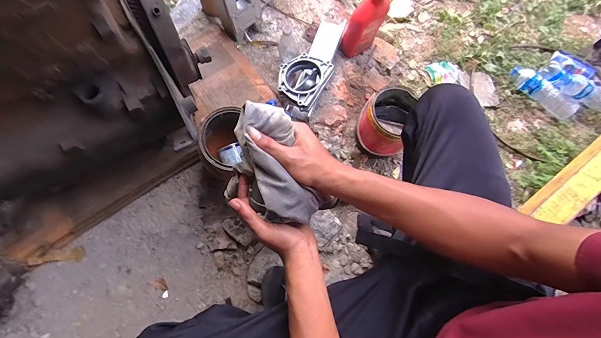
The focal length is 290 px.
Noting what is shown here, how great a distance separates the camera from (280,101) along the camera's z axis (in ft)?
2.907

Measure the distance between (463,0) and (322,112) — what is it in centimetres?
83.0

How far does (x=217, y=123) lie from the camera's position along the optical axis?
2.614 ft

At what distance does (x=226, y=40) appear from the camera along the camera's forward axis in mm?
956

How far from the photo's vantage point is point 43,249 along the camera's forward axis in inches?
28.64

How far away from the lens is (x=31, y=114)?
1.782ft

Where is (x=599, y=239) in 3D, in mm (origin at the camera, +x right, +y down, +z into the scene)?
(277, 66, 270)

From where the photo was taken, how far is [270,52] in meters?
0.955

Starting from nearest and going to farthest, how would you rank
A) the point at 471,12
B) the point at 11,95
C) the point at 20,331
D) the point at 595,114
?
the point at 11,95
the point at 20,331
the point at 595,114
the point at 471,12

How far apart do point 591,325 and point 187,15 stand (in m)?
1.555

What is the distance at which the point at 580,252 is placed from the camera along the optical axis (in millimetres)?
275

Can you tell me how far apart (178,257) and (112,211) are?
215mm

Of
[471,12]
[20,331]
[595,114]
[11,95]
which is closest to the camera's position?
[11,95]

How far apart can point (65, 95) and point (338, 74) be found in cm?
70.9

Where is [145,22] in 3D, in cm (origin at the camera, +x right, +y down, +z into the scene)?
(-30.2, -28.6, 56.8)

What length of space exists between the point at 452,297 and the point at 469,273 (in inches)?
1.69

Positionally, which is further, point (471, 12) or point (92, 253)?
point (471, 12)

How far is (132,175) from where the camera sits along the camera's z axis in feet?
2.617

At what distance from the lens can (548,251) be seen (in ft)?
0.991

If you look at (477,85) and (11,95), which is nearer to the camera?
(11,95)

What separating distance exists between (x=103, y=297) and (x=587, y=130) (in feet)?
4.809

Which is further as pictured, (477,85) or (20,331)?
(477,85)

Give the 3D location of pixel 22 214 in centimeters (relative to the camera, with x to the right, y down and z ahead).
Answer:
(-68.7, 11.1, 72.0)
